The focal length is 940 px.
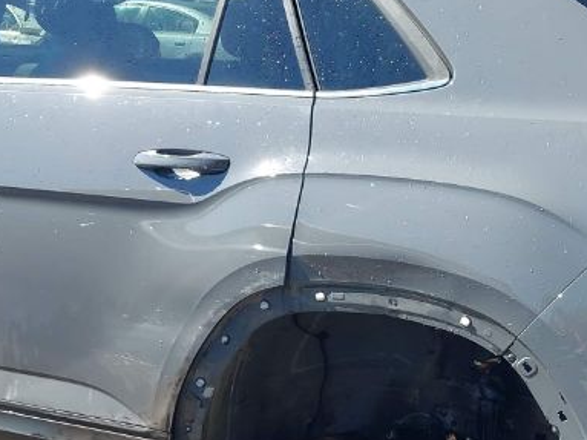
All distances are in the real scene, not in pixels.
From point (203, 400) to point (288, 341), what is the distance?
0.27 metres

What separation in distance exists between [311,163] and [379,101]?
0.69 ft

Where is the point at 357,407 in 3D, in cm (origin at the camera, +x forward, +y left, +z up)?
(263, -18, -53)

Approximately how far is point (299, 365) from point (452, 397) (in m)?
0.43

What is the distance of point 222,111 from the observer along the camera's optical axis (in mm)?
2333

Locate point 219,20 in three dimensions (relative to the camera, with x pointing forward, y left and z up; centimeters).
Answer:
(248, 18, 50)

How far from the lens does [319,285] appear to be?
215 centimetres

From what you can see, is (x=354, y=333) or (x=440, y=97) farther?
(x=354, y=333)

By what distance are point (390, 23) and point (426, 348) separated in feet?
2.76

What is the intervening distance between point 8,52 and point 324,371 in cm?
124

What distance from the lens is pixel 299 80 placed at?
7.57 feet

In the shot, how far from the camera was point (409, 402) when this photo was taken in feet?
8.43

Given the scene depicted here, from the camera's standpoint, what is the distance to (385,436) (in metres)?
2.62

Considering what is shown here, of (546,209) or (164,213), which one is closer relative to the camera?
(546,209)

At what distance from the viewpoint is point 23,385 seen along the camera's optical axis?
261 cm

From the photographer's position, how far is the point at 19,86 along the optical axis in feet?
8.73

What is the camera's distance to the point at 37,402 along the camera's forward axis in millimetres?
2573

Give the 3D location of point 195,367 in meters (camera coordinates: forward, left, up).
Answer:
(2.33, 0.24, -0.36)

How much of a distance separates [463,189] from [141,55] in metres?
1.01

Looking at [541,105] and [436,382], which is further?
[436,382]

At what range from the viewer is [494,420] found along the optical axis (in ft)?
7.62
